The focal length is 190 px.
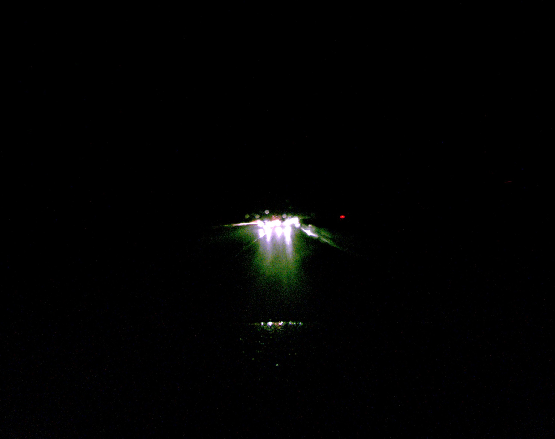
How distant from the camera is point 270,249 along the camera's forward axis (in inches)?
434

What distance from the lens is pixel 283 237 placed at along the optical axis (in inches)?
692

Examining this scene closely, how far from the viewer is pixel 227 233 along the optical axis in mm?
25052

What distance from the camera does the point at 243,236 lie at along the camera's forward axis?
20297mm

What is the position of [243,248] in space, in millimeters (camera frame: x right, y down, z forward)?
(-2130, 1607, 11854)

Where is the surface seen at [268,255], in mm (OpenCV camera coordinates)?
(-474, 1590, 9097)

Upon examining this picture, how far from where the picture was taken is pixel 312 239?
49.1 feet

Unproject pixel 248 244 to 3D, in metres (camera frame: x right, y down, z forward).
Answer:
(-2.04, 1.56, 13.41)

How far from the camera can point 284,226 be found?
143 ft

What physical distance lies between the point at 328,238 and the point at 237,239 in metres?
8.24

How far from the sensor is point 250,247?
12175mm

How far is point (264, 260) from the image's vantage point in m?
8.04

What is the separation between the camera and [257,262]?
7767mm

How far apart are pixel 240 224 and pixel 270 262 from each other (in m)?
47.8
